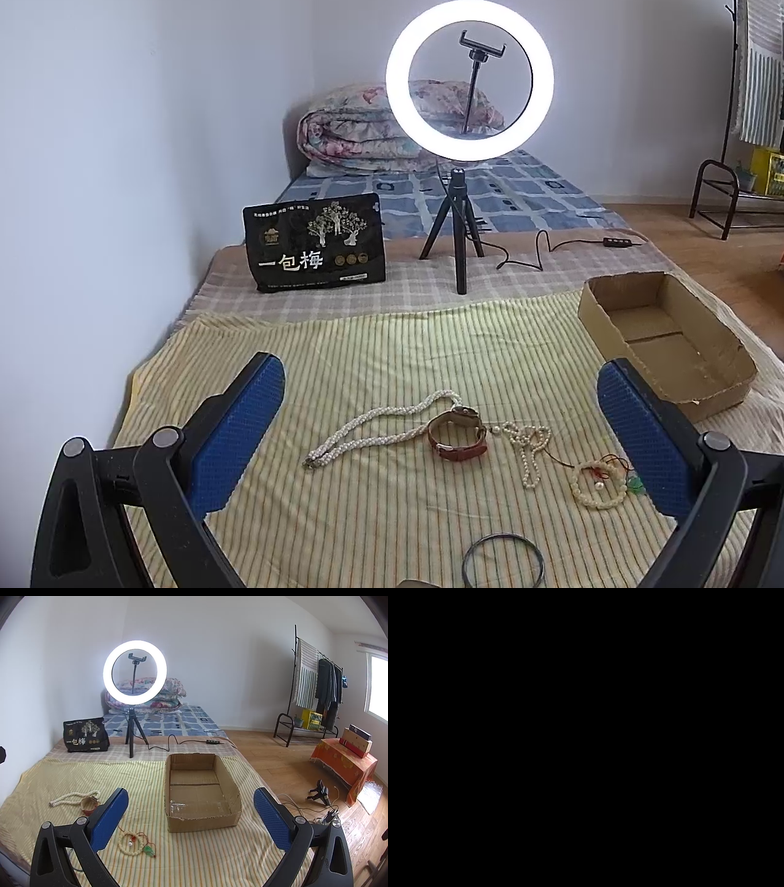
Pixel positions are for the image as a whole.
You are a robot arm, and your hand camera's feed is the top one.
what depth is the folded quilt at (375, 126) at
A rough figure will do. 126 centimeters, roughly.
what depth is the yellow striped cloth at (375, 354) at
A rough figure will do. 48 centimeters, roughly.
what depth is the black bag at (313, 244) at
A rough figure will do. 60 centimeters, roughly.
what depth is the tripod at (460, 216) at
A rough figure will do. 63 centimeters, roughly.
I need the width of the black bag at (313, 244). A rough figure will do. That'd be about 15 centimeters.
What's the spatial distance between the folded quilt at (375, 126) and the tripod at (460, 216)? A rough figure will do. My estimate is 78 centimeters.
